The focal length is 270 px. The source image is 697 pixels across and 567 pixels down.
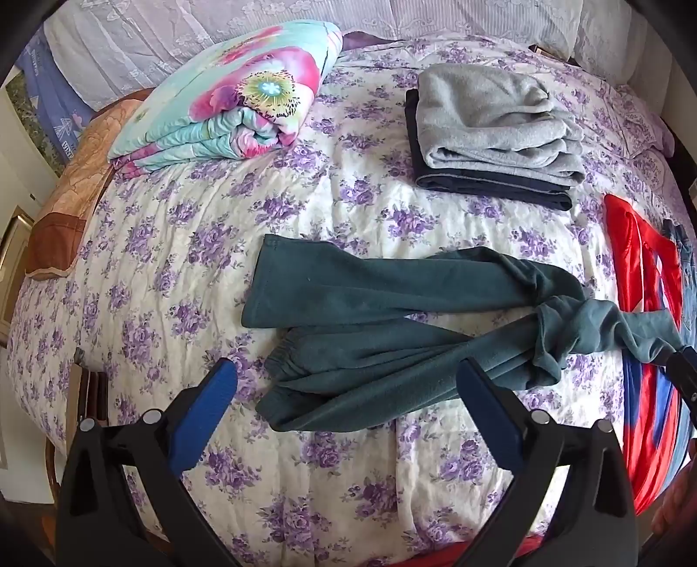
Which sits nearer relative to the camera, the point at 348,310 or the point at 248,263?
the point at 348,310

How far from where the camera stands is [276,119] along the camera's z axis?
0.977 feet

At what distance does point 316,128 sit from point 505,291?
13.46 inches

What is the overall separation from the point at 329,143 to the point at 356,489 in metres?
0.409

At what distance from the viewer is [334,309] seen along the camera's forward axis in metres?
0.222

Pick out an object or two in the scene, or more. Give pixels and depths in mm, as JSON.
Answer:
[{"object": "floral bedspread", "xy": [305, 210], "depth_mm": 292}, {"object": "folded floral blanket", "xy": [231, 100], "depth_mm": 274}]

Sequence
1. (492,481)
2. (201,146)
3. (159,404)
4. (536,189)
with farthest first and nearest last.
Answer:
(201,146) > (536,189) > (159,404) > (492,481)

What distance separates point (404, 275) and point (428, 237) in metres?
0.066

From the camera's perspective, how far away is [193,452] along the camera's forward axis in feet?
0.208

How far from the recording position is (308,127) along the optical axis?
35.7cm

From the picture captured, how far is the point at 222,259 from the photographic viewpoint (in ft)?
0.900

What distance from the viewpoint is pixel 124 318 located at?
0.261 metres

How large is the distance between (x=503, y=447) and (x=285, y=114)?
0.388 m

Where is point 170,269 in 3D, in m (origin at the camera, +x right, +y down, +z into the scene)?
(-0.220, -0.021, 0.283)

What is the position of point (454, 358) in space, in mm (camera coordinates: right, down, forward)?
(79, 53, 181)

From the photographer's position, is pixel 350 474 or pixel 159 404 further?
pixel 159 404

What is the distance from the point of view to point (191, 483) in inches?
6.90

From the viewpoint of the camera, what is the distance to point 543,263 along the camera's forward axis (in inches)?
8.54
